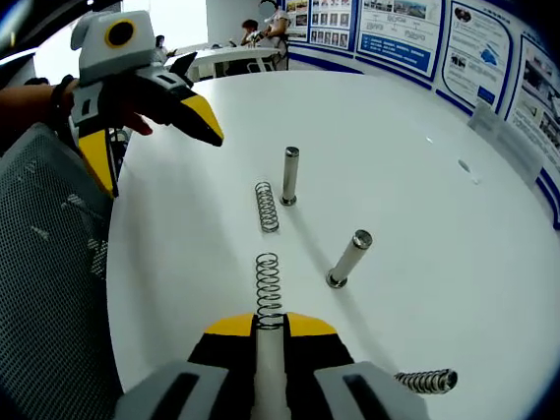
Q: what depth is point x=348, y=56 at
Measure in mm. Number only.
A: 2268
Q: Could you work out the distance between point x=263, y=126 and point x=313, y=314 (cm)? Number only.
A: 28.4
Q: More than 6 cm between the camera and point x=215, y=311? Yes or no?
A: Yes
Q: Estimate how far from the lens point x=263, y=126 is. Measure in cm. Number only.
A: 31.7
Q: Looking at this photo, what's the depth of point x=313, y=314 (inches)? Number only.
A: 5.2
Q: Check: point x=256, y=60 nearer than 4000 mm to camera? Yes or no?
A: Yes
